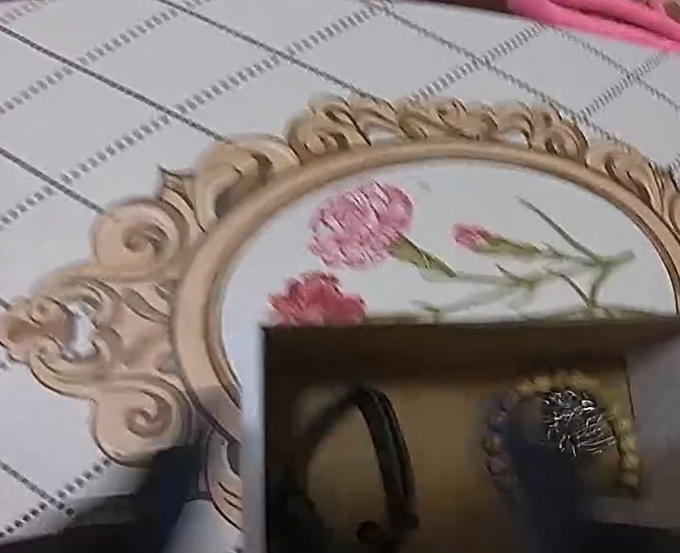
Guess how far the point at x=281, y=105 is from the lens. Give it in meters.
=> 0.267 meters, roughly.
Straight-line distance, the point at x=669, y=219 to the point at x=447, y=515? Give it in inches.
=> Approximately 7.8 inches.
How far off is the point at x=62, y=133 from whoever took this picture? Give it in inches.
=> It's about 9.7 inches away.
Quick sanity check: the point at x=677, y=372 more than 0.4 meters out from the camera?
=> no
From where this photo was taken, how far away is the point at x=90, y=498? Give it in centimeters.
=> 20.2 centimeters.
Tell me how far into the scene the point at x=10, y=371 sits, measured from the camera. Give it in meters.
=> I'd estimate 0.211 meters.
